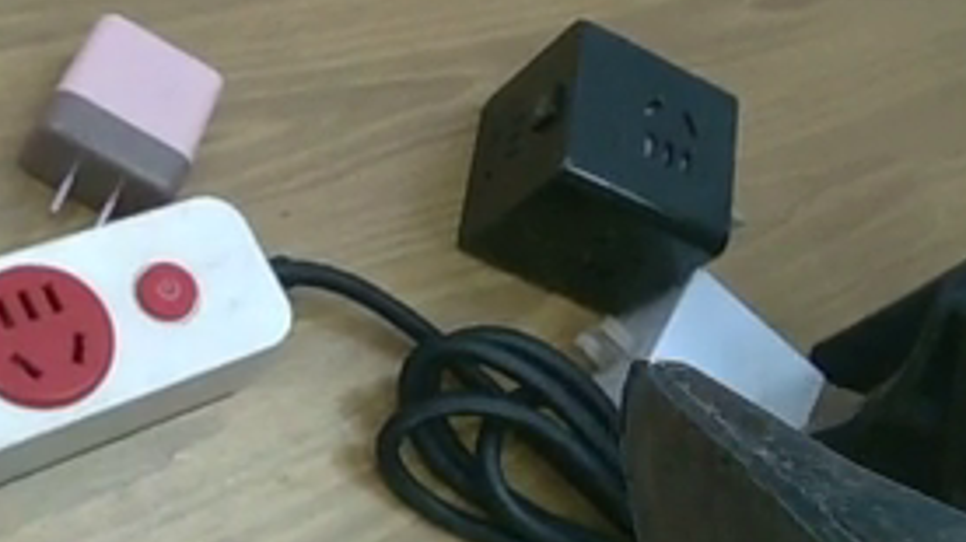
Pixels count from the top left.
the small black block at (596, 201) broader than 2 inches
Format: JSON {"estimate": true}
Depth of the small black block at (596, 201) from the viewer? (Unit: inches) A rough figure will do. Format: JSON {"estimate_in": 15}
At what distance from the camera does the white power strip at (75, 340) appear? (Unit: inches) A rough figure will do. Format: JSON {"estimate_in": 13}
